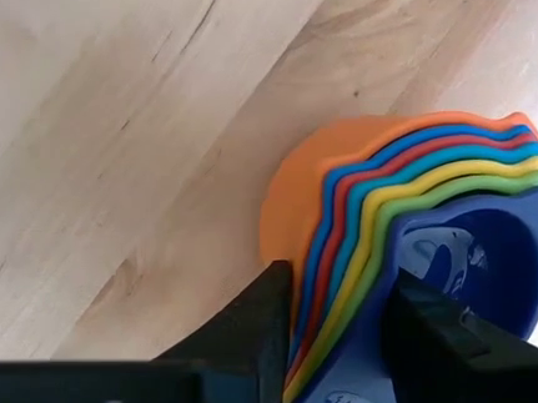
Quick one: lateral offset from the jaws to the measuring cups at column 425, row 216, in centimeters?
1.6 to the right
